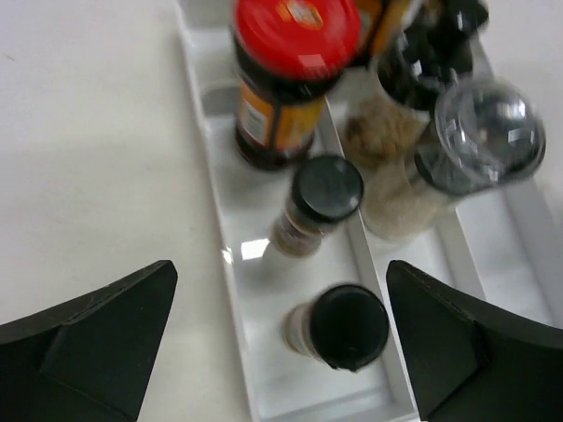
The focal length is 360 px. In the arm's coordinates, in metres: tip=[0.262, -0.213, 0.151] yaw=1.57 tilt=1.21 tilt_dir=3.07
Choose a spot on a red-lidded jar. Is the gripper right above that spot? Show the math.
Red-lidded jar: pixel (295, 46)
Going straight down, the gripper lands at: (253, 306)
Error right in the picture ≈ 0.005 m
Error up in the picture ≈ 0.110 m
Picture right, in the arm's axes = (cos(yaw), sin(yaw)) = (cos(1.57), sin(1.57)) = (0.001, 1.000)
Picture up, in the arm's axes = (-sin(yaw), cos(yaw)) = (-1.000, 0.001)
Move = error right × picture right + error up × picture up = 0.005 × (0.001, 1.000) + 0.110 × (-1.000, 0.001) = (-0.110, 0.005) m
Target = tip + move = (0.262, -0.213) + (-0.110, 0.005) = (0.152, -0.208) m
Distance to move = √((-0.110)² + 0.005²) = 0.110 m
Lined up (within 0.02 m)? 0.110 ≥ 0.02, so no
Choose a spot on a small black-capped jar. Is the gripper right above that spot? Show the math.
Small black-capped jar: pixel (328, 186)
Going straight down, the gripper lands at: (253, 306)
Error right in the picture ≈ 0.029 m
Error up in the picture ≈ 0.050 m
Picture right, in the arm's axes = (cos(yaw), sin(yaw)) = (cos(1.57), sin(1.57)) = (0.001, 1.000)
Picture up, in the arm's axes = (-sin(yaw), cos(yaw)) = (-1.000, 0.001)
Move = error right × picture right + error up × picture up = 0.029 × (0.001, 1.000) + 0.050 × (-1.000, 0.001) = (-0.050, 0.029) m
Target = tip + move = (0.262, -0.213) + (-0.050, 0.029) = (0.212, -0.184) m
Distance to move = √((-0.050)² + 0.029²) = 0.058 m
Lined up (within 0.02 m)? 0.058 ≥ 0.02, so no
